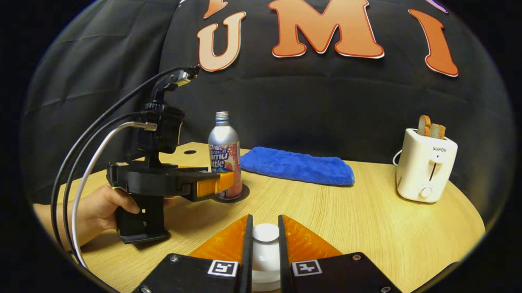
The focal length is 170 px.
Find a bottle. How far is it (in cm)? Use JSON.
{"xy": [224, 162], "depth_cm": 29.1}
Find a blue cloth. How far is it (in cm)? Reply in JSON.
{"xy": [296, 166], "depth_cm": 44.3}
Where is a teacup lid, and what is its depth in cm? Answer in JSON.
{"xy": [265, 245], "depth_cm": 10.3}
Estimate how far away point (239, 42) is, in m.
0.529
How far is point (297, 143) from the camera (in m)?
0.555
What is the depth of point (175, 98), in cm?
80.6
